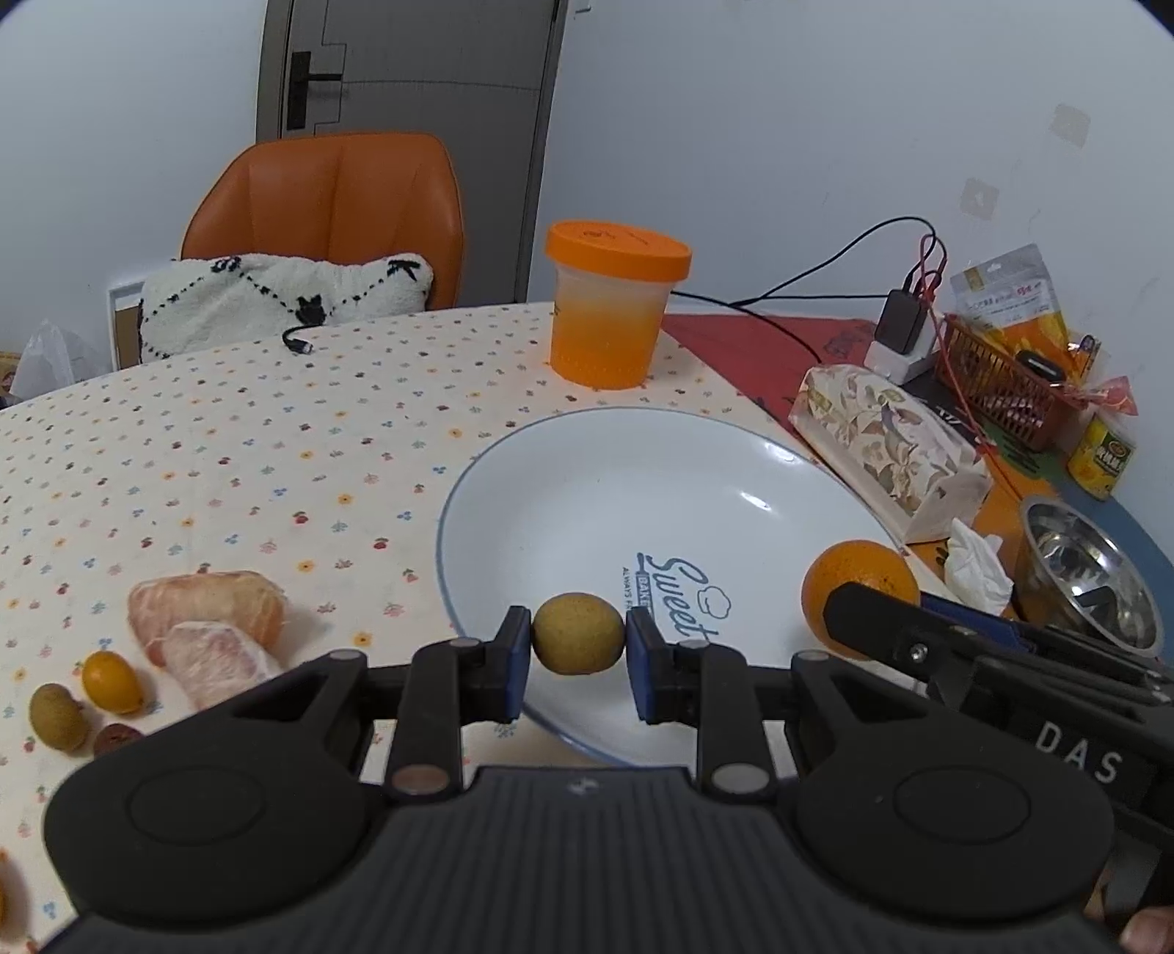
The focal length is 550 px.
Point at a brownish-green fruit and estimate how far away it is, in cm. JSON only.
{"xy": [577, 632], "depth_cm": 13.8}
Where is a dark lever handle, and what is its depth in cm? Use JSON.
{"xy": [301, 87], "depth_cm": 101.4}
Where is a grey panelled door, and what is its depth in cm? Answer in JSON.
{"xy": [411, 65], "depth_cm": 112.1}
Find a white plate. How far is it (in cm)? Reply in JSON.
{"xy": [734, 469], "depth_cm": 28.2}
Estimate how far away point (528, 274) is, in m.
1.739
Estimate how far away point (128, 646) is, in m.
0.164
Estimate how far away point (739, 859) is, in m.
0.046
